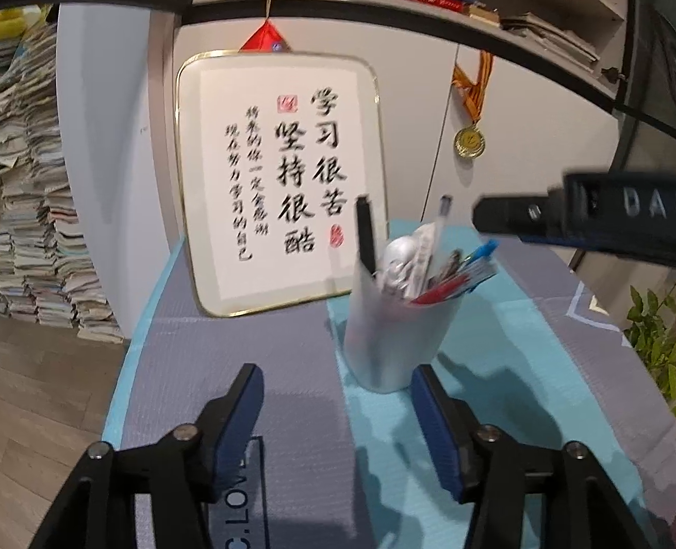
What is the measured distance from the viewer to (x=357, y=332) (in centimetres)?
21.7

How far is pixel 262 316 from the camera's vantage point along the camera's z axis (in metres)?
0.28

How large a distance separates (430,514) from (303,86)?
35.5 cm

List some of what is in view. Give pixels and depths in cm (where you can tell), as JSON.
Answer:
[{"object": "floor", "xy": [14, 393]}, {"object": "pen cup", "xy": [399, 338], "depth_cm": 19.2}, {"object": "framed calligraphy board", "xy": [281, 181], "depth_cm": 26.8}, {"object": "table cover", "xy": [293, 353], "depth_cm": 25.2}]

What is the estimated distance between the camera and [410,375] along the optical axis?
8.74 inches

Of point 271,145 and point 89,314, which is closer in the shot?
point 271,145

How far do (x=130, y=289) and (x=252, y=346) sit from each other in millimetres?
592

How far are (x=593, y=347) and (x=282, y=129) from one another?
0.42 m

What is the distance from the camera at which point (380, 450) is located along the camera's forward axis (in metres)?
0.19

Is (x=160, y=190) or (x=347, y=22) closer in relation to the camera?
(x=347, y=22)

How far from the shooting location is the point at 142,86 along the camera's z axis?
0.40 m

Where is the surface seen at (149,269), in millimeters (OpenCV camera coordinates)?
(-425, -16, 622)

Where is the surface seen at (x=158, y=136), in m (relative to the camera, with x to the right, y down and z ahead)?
(-0.333, -0.260, 0.478)

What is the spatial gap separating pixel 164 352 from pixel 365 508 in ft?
0.64

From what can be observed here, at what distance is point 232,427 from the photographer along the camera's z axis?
8.3 centimetres

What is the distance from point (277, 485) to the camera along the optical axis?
0.16 metres

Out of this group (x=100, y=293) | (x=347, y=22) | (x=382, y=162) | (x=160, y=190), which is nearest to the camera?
(x=382, y=162)

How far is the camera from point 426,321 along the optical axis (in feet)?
0.60
